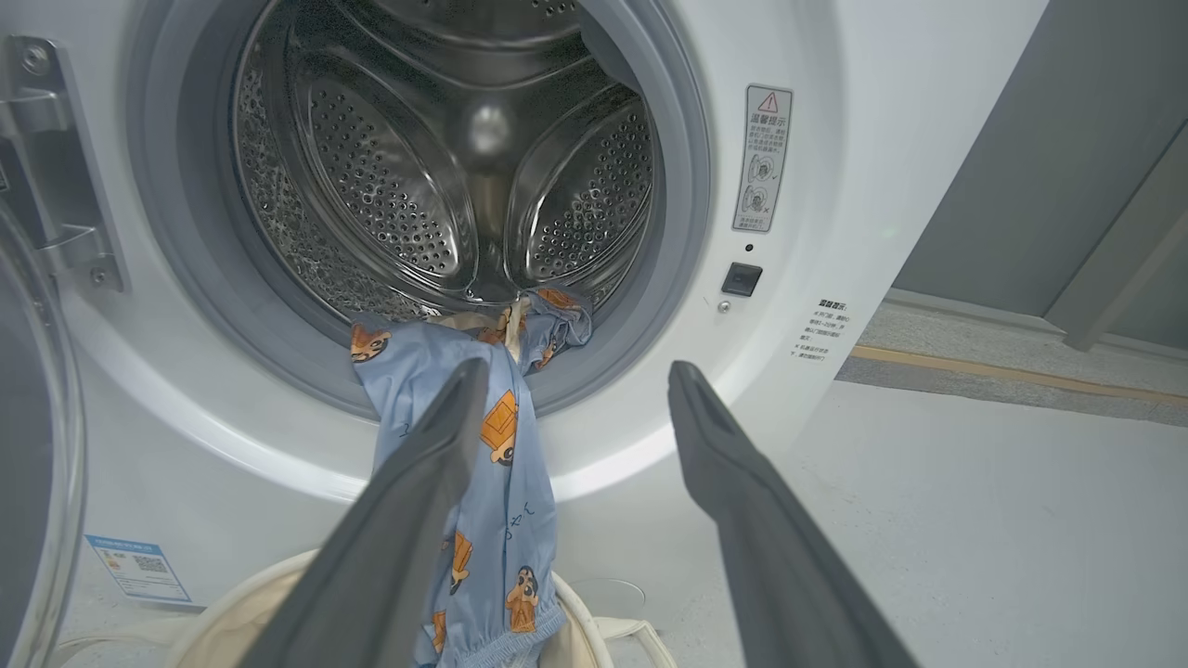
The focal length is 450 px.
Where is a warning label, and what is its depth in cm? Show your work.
Location: (766, 157)
Edges: (755, 231), (770, 87)
Size in pixels = sqrt((770 - 755)**2 + (231 - 87)**2) = 145 px
True size ~ 8.5 cm
Depth = focal length * true size / size in pixels = 450 * 8.5 / 145 = 26.4 cm
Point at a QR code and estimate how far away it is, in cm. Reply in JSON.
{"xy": [150, 566], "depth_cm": 38.5}
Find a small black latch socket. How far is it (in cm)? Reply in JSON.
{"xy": [742, 277], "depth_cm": 31.4}
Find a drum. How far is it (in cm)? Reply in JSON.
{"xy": [463, 167], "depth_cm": 58.0}
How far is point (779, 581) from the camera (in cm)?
6.2
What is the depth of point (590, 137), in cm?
57.9
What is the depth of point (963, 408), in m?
1.254
